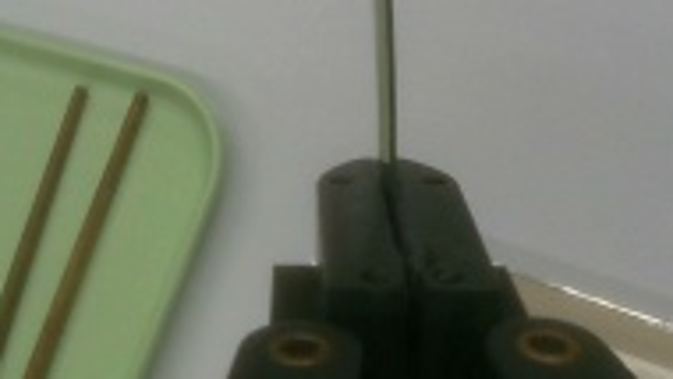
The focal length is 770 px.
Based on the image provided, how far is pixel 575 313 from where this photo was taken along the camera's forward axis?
0.231 meters

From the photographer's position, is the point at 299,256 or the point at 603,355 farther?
the point at 299,256

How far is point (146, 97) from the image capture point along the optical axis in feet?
0.895

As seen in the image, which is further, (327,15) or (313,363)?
(327,15)

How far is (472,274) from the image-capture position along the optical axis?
0.081 m

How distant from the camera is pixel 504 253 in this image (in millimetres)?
243

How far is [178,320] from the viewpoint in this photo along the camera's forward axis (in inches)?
9.85

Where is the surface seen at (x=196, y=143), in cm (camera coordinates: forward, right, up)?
(26.5, -4.9, 1.6)

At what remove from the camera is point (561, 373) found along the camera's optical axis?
6.9 cm

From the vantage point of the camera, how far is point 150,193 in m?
0.263

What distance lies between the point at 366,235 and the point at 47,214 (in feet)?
0.667

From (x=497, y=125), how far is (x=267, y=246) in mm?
86

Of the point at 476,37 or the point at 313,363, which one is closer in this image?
the point at 313,363

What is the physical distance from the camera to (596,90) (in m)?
0.257

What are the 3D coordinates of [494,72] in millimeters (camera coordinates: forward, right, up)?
(264, 54, 40)

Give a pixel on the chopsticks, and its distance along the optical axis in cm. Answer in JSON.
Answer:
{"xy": [83, 253], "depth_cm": 25.7}

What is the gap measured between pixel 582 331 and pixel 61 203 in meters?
0.225

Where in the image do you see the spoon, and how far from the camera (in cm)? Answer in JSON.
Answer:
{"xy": [380, 26], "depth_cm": 27.0}

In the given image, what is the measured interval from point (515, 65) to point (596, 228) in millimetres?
62
